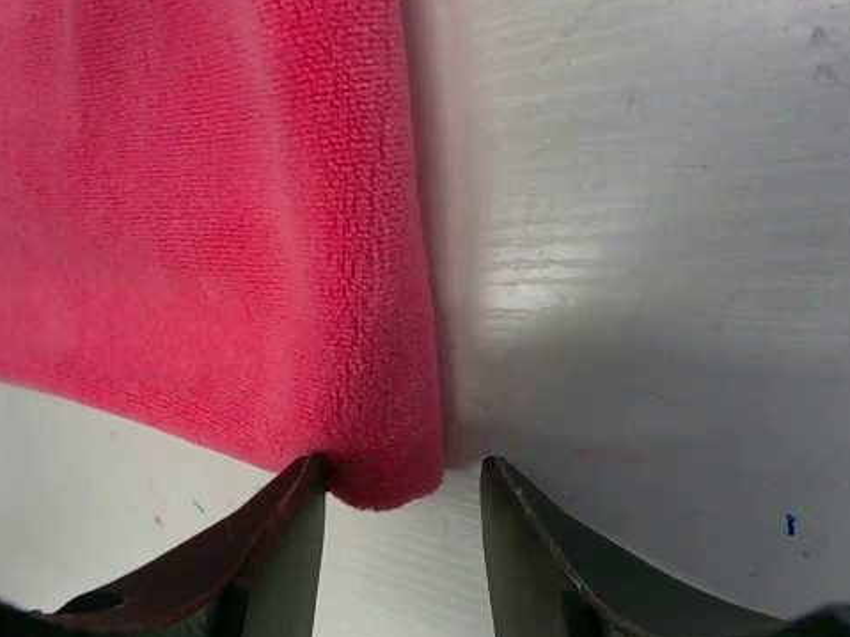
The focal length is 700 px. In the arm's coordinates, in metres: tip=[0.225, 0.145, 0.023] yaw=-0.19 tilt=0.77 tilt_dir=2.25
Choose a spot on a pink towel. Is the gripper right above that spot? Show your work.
Pink towel: at (119, 173)
Spot straight below the gripper: (405, 470)
Gap right in the image ≈ -0.088 m
Gap up in the image ≈ 0.056 m
Image right, in the arm's axes = (cos(yaw), sin(yaw)) = (cos(-0.19), sin(-0.19)) = (0.982, -0.189)
Image up, in the arm's axes = (-sin(yaw), cos(yaw)) = (0.189, 0.982)
Move = gap right · image right + gap up · image up = -0.088 · (0.982, -0.189) + 0.056 · (0.189, 0.982) = (-0.076, 0.072) m
Goal = tip + move = (0.225, 0.145) + (-0.076, 0.072) = (0.149, 0.217) m
Distance to move = √((-0.076)² + 0.072²) = 0.105 m
Lined up (within 0.02 m)? 0.105 ≥ 0.02, so no
